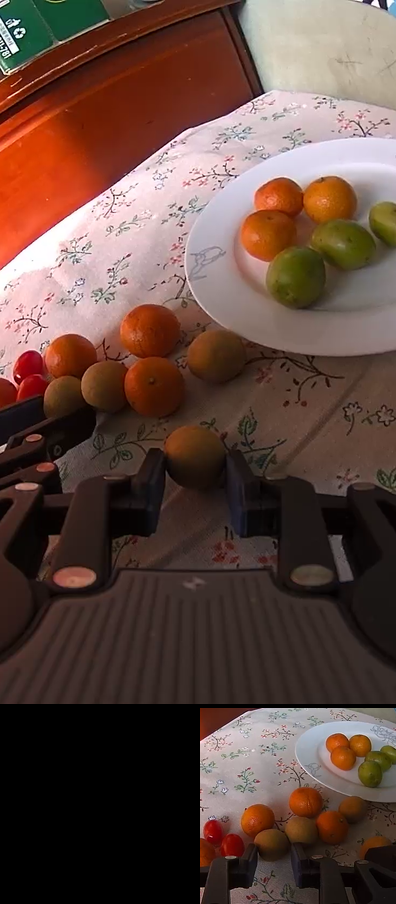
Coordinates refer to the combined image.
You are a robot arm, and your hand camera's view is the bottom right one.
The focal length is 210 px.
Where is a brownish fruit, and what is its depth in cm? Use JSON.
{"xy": [271, 844], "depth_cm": 16.0}
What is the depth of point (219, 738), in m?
0.355
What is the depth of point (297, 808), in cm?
20.0
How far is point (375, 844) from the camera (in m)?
0.148
